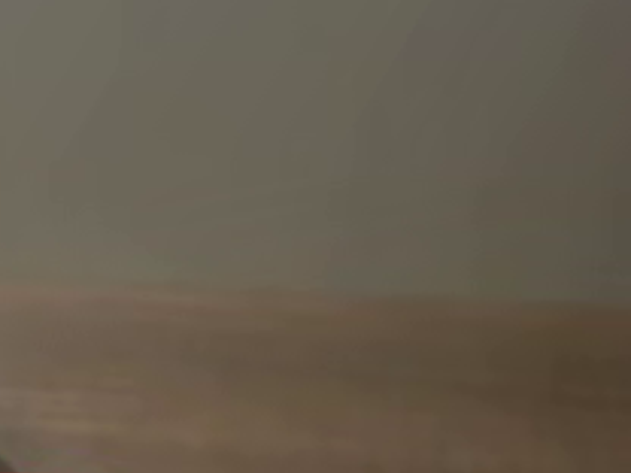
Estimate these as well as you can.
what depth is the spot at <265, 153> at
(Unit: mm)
600
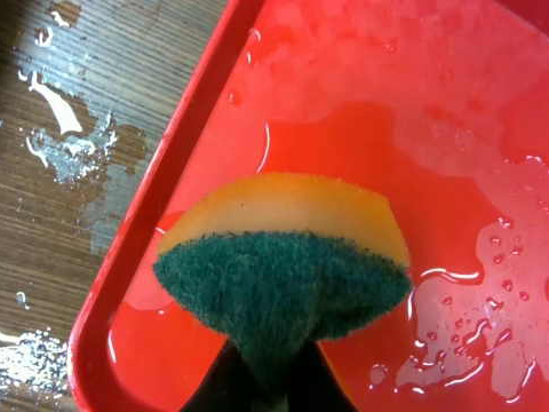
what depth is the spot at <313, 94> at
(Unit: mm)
189
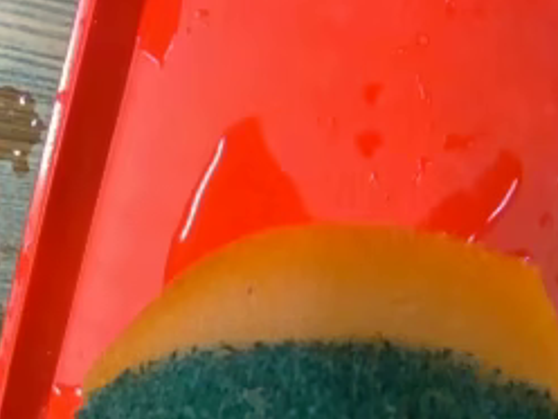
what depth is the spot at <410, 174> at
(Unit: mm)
211
